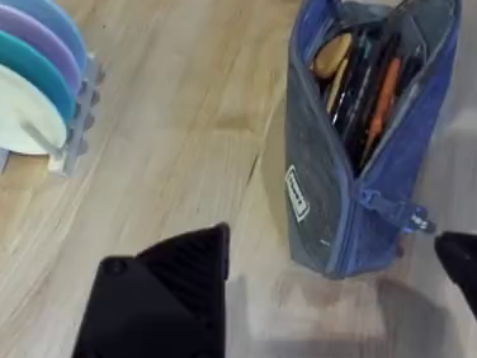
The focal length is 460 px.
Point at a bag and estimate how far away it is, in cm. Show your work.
Pixel: (353, 210)
Edge pixels: (285, 124), (431, 133)
Size in pixels = √((431 - 285)² + (133 - 124)²) = 146 px
Physical size ≈ 9.7 cm
Distance = focal length · physical size / size in pixels = 460 · 9.7 / 146 = 30.6 cm
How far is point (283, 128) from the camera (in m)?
0.40
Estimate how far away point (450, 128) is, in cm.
38.3
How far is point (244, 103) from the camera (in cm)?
41.9
